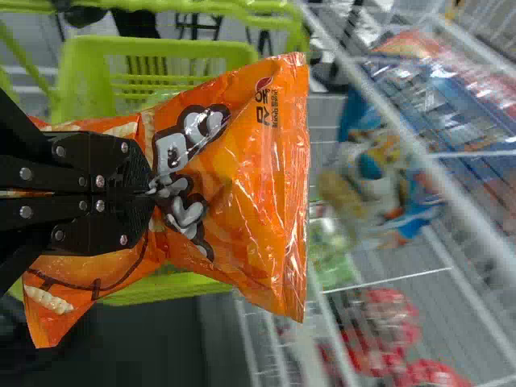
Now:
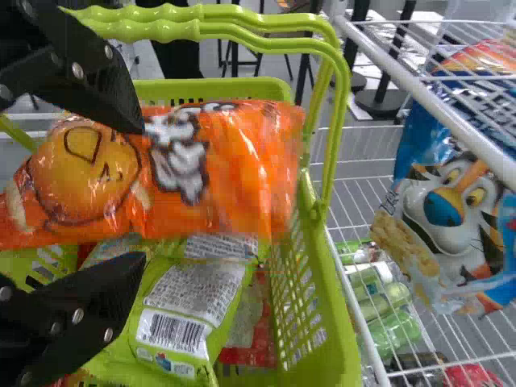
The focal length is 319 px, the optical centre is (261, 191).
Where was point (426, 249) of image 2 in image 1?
[357, 198]
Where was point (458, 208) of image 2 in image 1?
[380, 165]
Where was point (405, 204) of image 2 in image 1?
[343, 162]
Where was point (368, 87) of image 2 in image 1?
[324, 60]
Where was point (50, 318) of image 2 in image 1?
on the gripper
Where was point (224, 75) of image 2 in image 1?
[183, 38]
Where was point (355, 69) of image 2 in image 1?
[313, 41]
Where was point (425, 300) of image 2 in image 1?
[356, 238]
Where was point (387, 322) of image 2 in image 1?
[328, 265]
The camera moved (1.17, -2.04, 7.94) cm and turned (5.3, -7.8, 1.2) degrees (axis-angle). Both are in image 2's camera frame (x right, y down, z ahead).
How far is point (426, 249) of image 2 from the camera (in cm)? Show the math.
Match in image 1: (357, 198)
Lens distortion: small
With the camera's turn undone = (357, 198) rotated by (-5.3, 7.8, -1.2) degrees = (408, 226)
Shift in y = 226 - 249 = -23 px
Pixels from centre = 226 - 191 = 35 px
Depth = (focal length * move down - pixels from centre * move ahead) / shift = (319 * (-2.04) - 35 * 7.94) / (-23) = (-650.76 - 277.9) / (-23) = -928.66 / (-23) = 40.4 cm
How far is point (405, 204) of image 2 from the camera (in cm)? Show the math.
Match in image 1: (343, 162)
Lens distortion: small
With the camera's turn undone = (343, 162) rotated by (-5.3, 7.8, -1.2) degrees = (390, 189)
Shift in x = 390 - 405 = -15 px
Pixels from centre = 390 - 261 = 129 px
Depth = (focal length * move right - pixels from centre * move ahead) / shift = (319 * 1.17 - 129 * 7.94) / (-15) = (373.23 - 1024.26) / (-15) = -651.03 / (-15) = 43.4 cm
